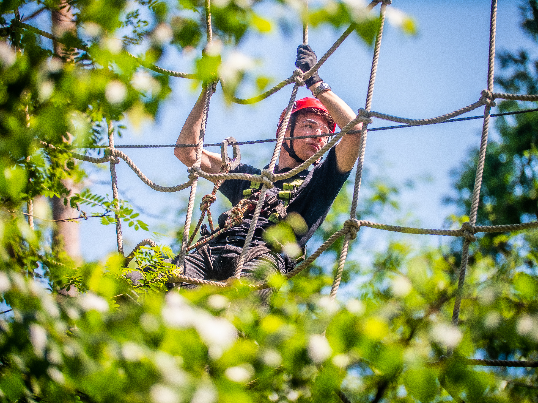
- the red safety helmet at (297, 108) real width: 0.7 feet
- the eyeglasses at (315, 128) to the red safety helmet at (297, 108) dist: 0.5 feet
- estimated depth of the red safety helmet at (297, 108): 9.0 feet
